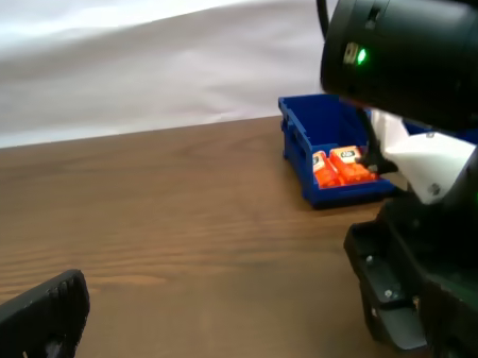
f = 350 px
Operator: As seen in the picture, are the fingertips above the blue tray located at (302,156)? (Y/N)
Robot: N
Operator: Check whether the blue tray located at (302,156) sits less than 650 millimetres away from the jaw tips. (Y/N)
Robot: Y
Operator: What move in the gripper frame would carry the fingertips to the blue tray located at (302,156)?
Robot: right 46 millimetres, down 95 millimetres and forward 301 millimetres
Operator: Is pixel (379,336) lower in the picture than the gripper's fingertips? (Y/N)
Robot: Y
